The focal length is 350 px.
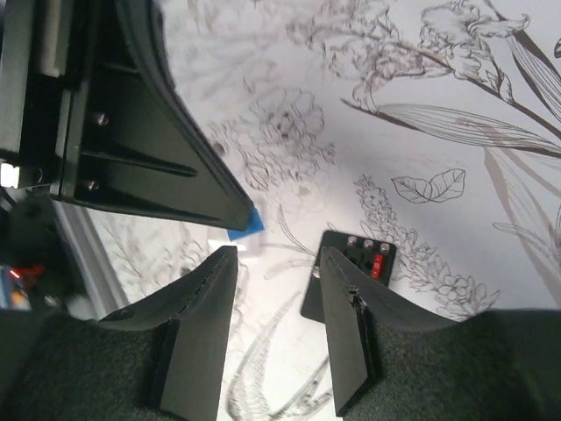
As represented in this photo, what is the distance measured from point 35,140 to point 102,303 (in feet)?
1.004

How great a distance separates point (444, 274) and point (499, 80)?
20.7cm

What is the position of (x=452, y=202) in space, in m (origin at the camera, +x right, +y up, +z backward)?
(0.155, 0.010, -0.314)

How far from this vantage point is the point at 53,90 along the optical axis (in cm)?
14.0

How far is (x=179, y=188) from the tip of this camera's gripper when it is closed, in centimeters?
5.6

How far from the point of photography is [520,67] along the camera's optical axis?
0.340m

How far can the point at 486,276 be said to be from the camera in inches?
11.15

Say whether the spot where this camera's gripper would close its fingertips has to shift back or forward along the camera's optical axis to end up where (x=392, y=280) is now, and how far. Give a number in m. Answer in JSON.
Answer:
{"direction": "forward", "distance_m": 0.157}

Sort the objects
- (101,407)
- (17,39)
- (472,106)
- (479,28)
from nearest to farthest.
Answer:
1. (101,407)
2. (17,39)
3. (472,106)
4. (479,28)

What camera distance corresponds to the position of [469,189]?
0.313 m

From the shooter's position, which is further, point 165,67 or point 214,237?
point 214,237

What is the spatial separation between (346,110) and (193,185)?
26.7 cm

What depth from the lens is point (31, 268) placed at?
1.401 feet

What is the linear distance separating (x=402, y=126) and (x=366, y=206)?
0.095 meters

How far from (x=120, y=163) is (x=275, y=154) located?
247 mm

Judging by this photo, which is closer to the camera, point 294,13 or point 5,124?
point 5,124

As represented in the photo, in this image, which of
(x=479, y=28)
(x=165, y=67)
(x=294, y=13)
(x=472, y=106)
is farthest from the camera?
(x=294, y=13)

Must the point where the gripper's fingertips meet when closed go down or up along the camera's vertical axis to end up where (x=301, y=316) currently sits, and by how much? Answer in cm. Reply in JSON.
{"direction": "down", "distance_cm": 7.7}

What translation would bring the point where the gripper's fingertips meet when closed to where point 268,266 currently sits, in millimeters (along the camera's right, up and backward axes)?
(-9, -36, -198)

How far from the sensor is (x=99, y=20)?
0.136m

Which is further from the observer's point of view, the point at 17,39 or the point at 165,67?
the point at 165,67

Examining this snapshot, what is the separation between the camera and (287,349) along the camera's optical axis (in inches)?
12.27

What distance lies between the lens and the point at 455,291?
28.7cm

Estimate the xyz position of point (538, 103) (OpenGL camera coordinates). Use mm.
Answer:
(241, 102, -321)

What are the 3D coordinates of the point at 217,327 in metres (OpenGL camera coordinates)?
(-0.020, -0.035, -0.105)

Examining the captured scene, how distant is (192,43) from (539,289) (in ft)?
1.718

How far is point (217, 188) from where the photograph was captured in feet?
0.550
